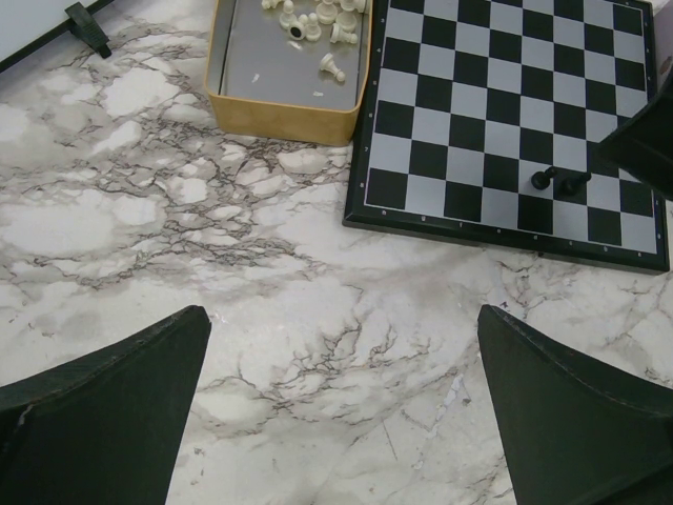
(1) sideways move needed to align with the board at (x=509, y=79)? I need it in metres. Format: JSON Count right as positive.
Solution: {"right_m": 0.140}
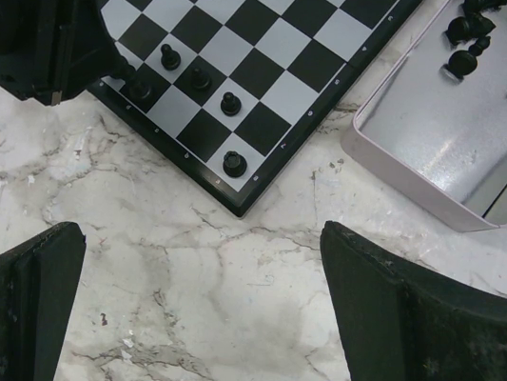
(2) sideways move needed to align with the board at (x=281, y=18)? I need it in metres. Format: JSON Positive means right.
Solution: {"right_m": 0.058}
